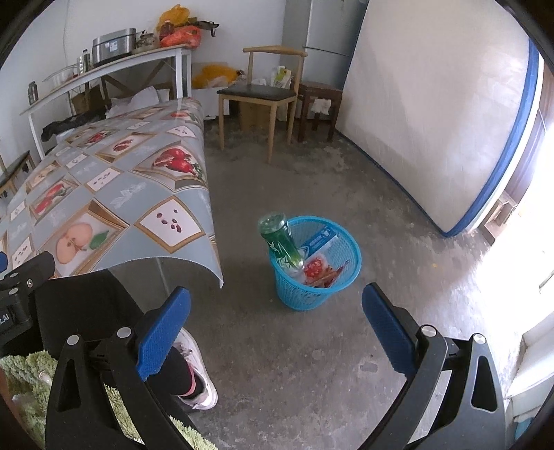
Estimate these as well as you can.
Q1. Compute the depth of the blue plastic waste basket located at x=317, y=277 in camera coordinates.
A1. 59.2 centimeters

Q2. Depth ordering question: the blue-and-white carton located at x=320, y=242 in front of the white mattress located at x=436, y=114 relative to the camera?
A2. Yes

Q3. Checking: how far is the green bottle located at x=280, y=242 from my camera right now?
A3. 48.8 centimeters

Q4. Using depth, how far is the blue-and-white carton located at x=320, y=242 from the green bottle located at x=280, y=242?
A4. 15.9 centimeters

Q5. How far do you reckon the blue plastic waste basket located at x=317, y=277 is from the white mattress located at x=436, y=114?
A5. 115.6 centimeters

Q6. What's the depth of point x=177, y=82 in this frame?
A6. 80.9 centimeters

